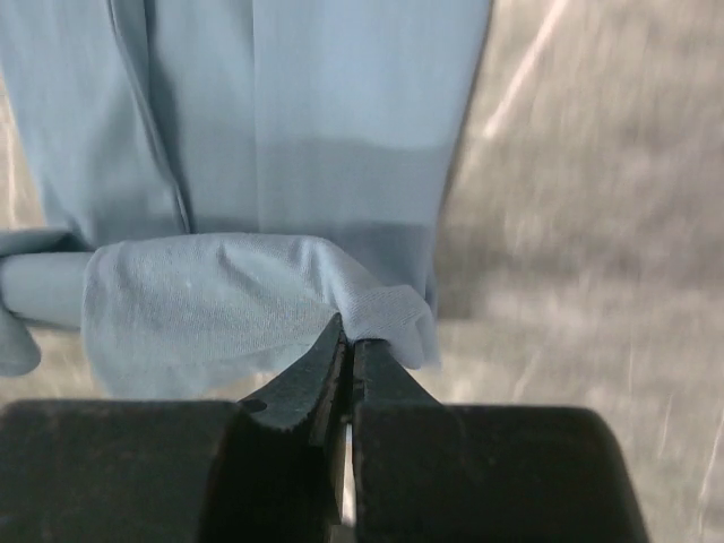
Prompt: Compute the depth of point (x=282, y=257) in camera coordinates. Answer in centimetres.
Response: 16.1

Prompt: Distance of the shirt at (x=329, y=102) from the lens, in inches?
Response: 8.1

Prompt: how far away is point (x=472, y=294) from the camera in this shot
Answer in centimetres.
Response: 22.4

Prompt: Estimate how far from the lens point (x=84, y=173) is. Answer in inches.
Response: 9.7

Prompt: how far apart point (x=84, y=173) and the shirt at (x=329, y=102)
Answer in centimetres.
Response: 14.9

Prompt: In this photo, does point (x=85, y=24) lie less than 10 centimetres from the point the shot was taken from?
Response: no

